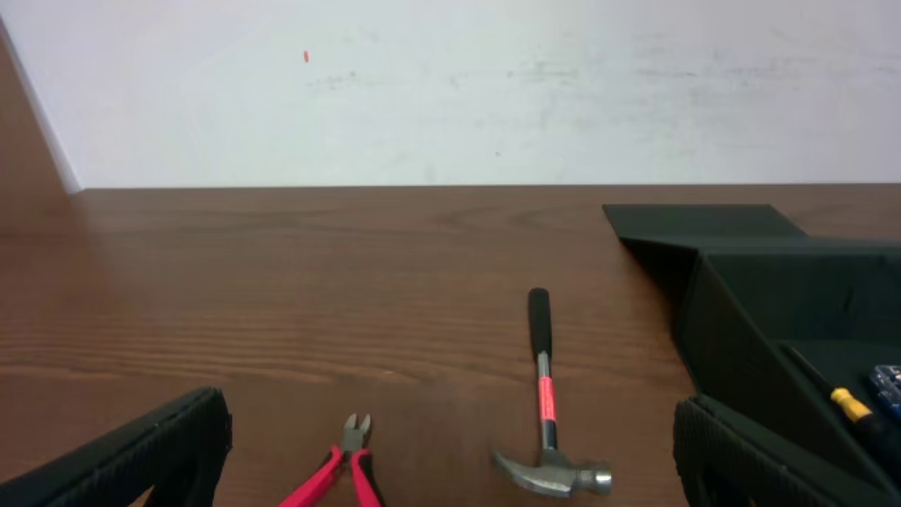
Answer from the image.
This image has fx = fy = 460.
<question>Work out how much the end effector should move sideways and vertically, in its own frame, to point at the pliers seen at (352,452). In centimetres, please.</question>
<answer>5.8 centimetres left, 14.9 centimetres down.</answer>
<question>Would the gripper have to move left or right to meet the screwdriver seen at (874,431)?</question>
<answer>Right.</answer>
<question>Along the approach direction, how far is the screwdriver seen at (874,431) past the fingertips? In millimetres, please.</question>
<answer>Approximately 119 millimetres.</answer>
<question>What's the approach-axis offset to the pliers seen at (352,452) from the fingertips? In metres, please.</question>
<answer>Approximately 0.117 metres.</answer>
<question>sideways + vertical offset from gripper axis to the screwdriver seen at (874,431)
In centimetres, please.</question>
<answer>24.3 centimetres right, 13.4 centimetres down.</answer>
